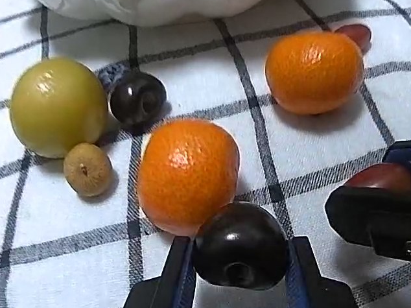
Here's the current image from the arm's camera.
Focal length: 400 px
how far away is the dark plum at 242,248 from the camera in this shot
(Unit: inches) 4.2 inches
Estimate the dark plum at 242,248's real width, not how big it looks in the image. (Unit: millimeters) 27 millimeters
